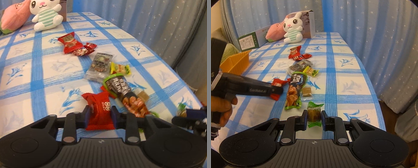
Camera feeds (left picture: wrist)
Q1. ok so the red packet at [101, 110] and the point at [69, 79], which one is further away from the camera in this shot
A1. point at [69, 79]

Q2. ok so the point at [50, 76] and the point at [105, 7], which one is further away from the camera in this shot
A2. point at [105, 7]

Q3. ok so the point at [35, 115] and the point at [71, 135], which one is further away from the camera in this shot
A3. point at [35, 115]

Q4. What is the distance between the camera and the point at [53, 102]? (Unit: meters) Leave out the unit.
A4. 0.172

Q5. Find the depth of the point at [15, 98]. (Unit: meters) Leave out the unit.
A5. 0.160

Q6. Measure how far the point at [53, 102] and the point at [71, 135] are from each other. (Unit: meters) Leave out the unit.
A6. 0.125

